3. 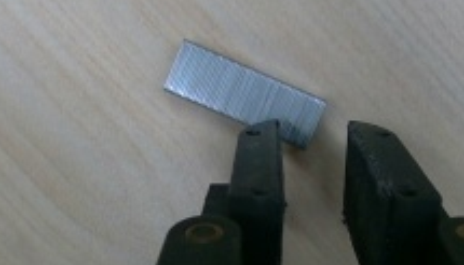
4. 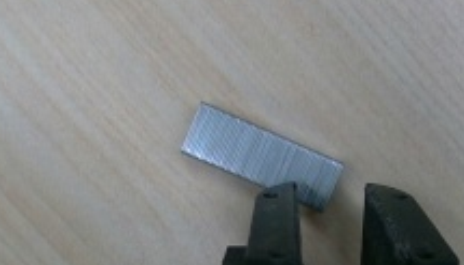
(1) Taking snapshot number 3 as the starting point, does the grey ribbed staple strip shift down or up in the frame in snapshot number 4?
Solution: down
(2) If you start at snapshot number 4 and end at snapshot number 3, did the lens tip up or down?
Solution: down
